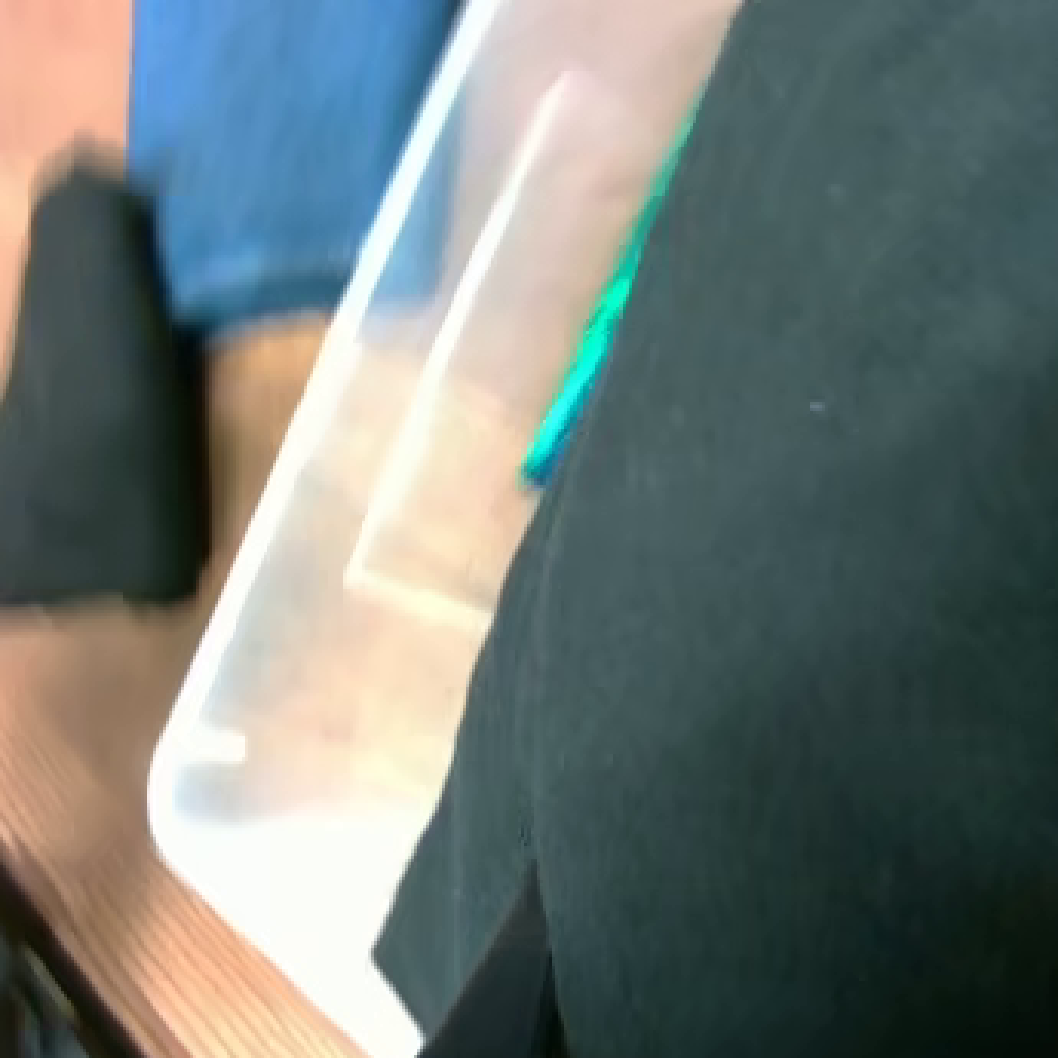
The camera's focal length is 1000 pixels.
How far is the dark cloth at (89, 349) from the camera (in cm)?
53.6
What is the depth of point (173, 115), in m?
0.56
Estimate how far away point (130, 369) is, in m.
0.52
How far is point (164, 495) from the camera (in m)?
0.52
